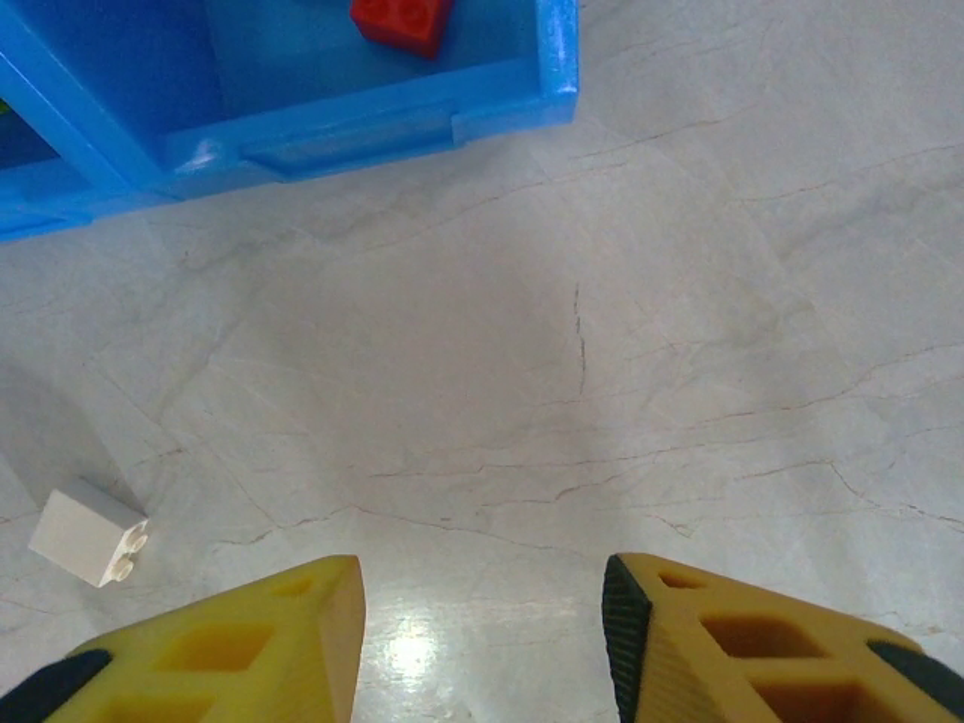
### What's the approach distance from the fingertips to the small white brick?
131 millimetres

### fingertips to the red lego, forward component along the tool axis only?
185 millimetres

### Work out how much the end effector should move sideways and vertically to point at the red lego.
27 millimetres left and 89 millimetres up

### Is the small white brick left or right of the gripper, and by how much?
174 millimetres left

